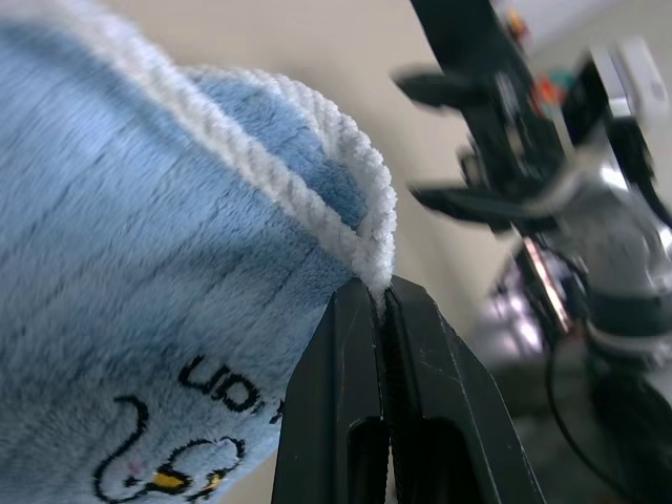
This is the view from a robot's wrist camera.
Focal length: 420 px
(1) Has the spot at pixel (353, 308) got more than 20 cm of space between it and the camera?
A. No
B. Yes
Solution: A. No
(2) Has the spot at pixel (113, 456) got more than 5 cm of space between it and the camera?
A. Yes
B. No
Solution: A. Yes
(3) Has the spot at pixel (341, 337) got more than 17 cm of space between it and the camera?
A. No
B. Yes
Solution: A. No
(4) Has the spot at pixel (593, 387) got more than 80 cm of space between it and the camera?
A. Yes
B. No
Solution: B. No
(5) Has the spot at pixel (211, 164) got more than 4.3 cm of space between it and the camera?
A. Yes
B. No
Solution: A. Yes
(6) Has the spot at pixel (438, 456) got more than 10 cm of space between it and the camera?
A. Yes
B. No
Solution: B. No
